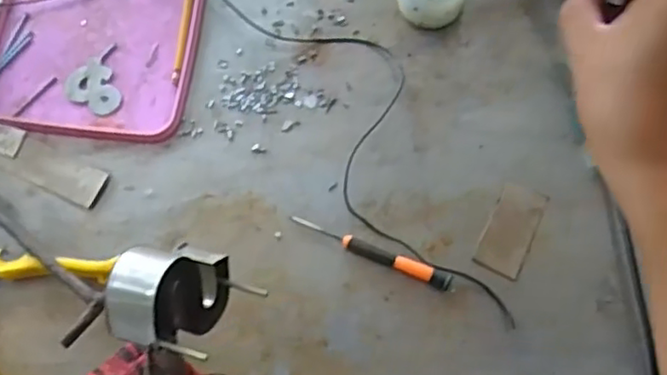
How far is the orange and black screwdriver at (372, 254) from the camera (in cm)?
54.3
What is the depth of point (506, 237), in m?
0.552
